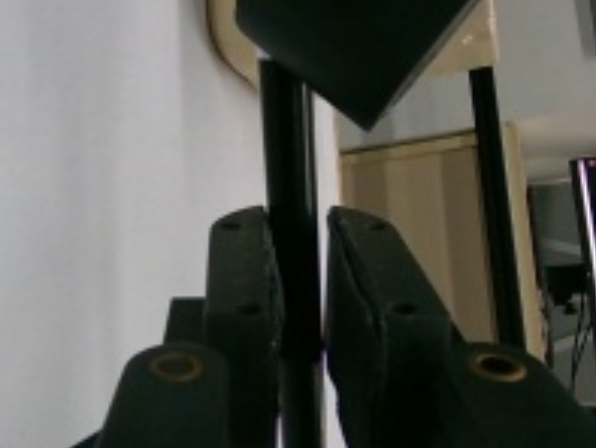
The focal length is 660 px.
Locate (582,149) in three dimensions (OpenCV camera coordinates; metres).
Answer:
(0.695, -0.183, 1.677)

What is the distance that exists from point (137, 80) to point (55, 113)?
0.156ft

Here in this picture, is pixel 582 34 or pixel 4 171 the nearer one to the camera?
pixel 4 171

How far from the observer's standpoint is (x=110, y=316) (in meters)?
0.184

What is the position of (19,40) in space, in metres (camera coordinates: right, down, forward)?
(-0.071, -0.046, 0.161)

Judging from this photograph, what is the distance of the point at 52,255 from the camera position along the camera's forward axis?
0.164 metres

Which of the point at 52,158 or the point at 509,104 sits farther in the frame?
the point at 509,104

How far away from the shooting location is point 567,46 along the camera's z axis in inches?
54.14

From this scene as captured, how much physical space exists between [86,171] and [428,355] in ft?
0.449

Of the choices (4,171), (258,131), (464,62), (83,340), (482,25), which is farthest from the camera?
(258,131)

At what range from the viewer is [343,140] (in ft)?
5.027

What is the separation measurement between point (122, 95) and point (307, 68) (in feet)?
0.451

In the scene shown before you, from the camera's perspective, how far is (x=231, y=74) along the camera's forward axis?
0.292 metres

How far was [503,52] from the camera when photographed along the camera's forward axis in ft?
4.635

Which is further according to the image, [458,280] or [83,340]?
[458,280]

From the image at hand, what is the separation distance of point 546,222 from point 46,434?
2085 mm

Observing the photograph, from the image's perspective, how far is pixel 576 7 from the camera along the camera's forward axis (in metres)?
1.377

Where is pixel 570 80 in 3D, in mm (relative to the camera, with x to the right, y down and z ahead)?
(544, -290, 1369)

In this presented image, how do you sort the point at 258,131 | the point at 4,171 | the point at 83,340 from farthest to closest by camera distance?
the point at 258,131 > the point at 83,340 > the point at 4,171

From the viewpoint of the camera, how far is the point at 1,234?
147 millimetres

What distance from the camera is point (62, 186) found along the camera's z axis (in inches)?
6.68

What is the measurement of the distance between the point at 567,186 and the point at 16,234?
2.103 metres
